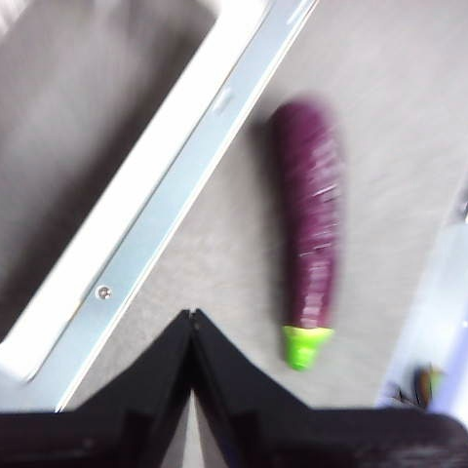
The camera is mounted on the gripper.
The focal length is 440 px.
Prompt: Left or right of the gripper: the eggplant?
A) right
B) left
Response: A) right

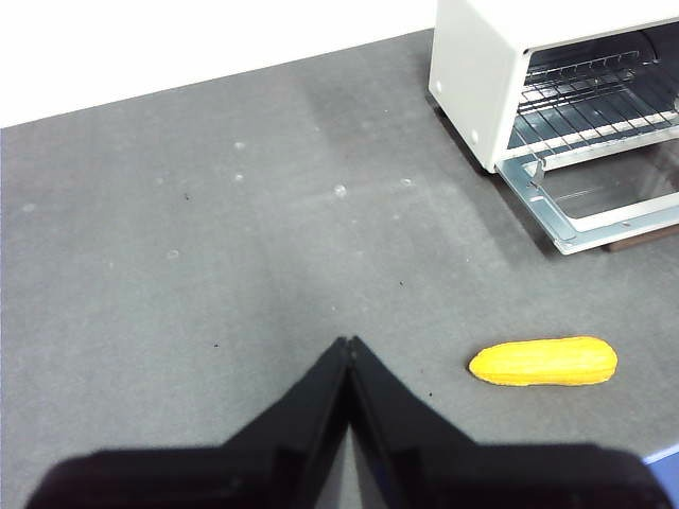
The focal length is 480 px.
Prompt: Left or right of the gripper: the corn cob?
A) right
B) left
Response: A) right

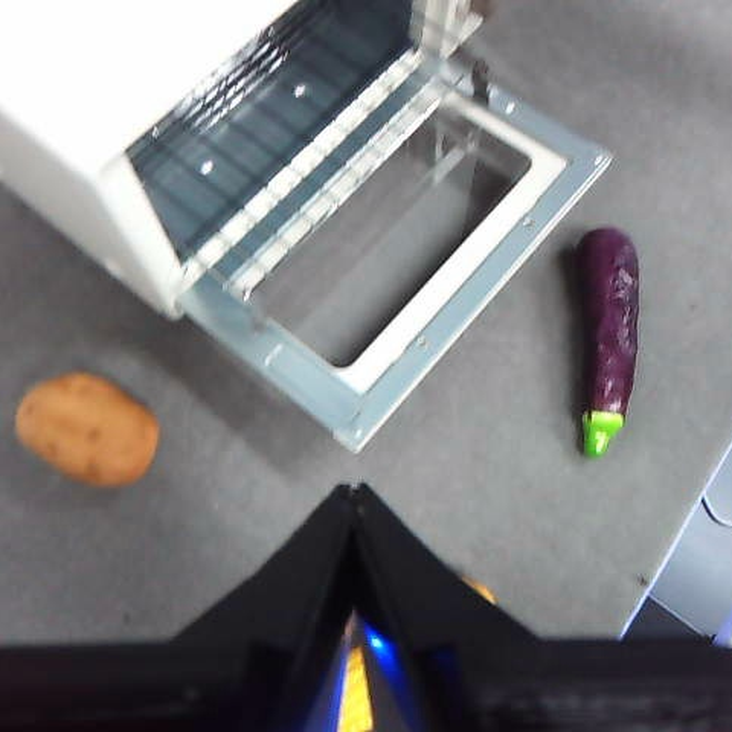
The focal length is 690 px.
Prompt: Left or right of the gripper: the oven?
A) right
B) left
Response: B) left

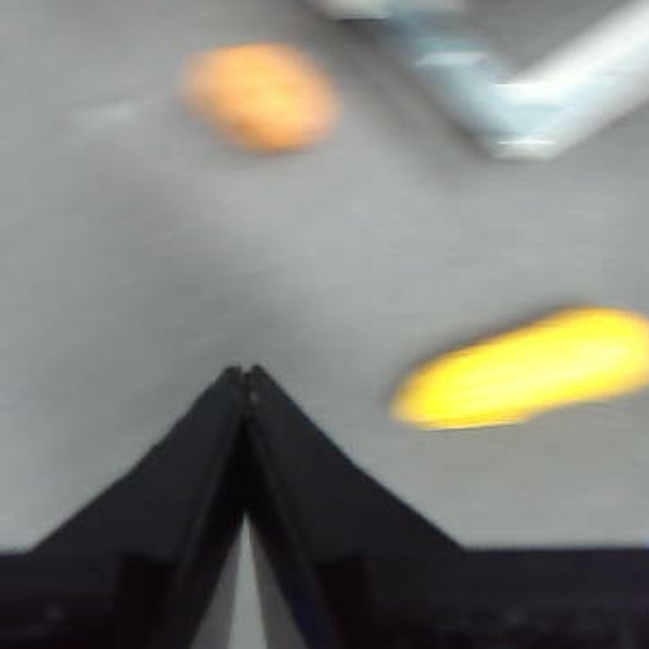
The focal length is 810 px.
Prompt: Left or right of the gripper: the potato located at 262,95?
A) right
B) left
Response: A) right

